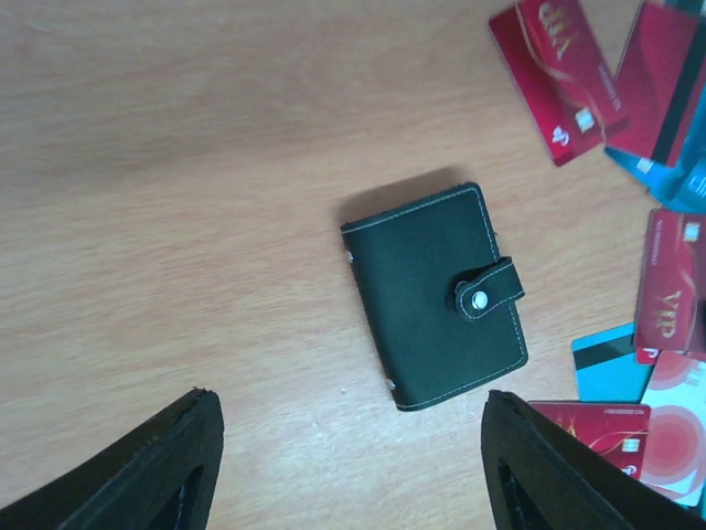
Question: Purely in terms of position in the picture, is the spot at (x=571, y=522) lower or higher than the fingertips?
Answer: lower

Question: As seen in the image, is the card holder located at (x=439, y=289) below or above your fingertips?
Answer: above

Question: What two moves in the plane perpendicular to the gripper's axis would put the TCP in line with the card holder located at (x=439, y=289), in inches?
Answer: right: 1.7 in / down: 1.5 in

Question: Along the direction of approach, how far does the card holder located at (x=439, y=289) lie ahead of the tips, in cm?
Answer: approximately 12.4 cm

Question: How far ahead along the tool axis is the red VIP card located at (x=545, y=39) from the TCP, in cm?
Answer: approximately 19.9 cm

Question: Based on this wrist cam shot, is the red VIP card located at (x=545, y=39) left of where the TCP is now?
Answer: no

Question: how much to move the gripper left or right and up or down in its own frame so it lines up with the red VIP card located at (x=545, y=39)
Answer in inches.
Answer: right: 4.1 in / up: 3.1 in

